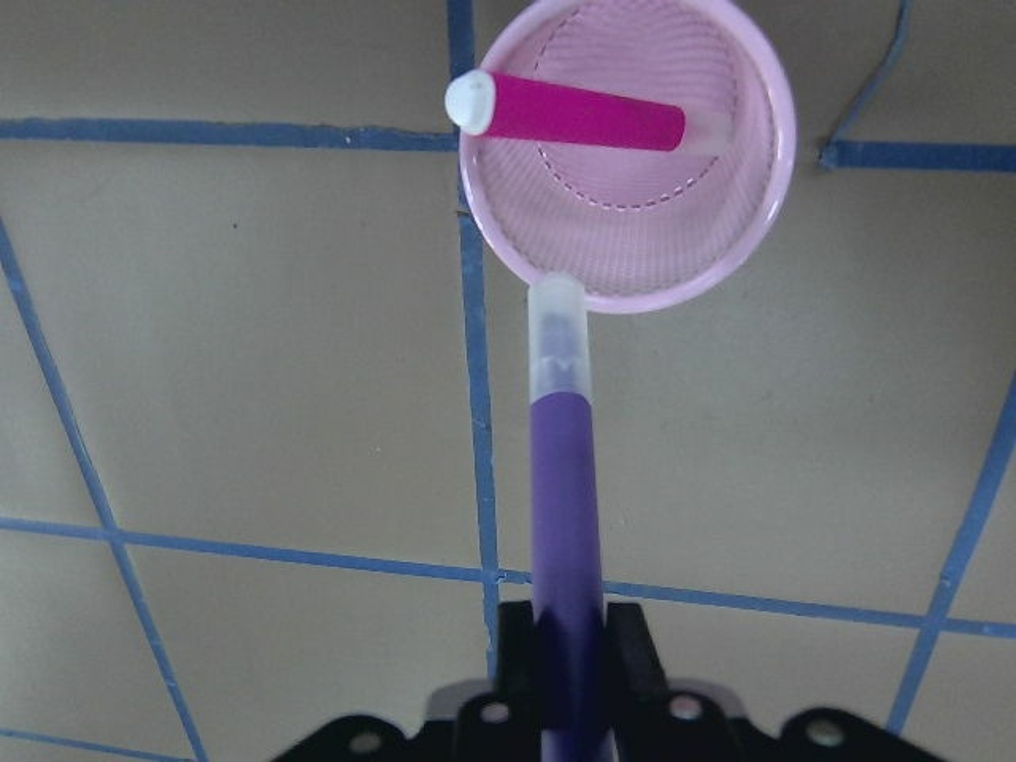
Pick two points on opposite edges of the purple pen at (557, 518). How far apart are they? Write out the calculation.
Physical size ≈ 1.5 cm
Edges: (530, 519), (597, 517)
Apparent size = √((597 - 530)² + (519 - 517)²) = 67 px
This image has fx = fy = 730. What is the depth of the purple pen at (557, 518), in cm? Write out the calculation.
Depth = focal length · physical size / apparent size = 730 · 1.5 / 67 = 16.3 cm
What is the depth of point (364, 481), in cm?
38.8
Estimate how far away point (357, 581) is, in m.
0.430
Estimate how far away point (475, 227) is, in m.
0.305
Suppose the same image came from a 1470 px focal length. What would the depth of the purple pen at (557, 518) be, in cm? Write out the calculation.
Depth = focal length · physical size / apparent size = 1470 · 1.5 / 67 = 32.9 cm
